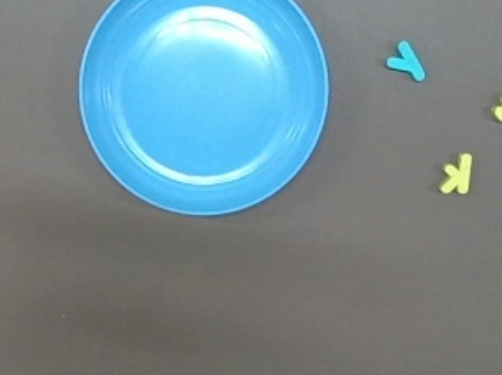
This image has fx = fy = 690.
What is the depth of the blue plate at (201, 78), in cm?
55.0
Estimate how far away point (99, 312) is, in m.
0.610
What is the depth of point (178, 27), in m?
0.548
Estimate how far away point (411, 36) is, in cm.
54.4
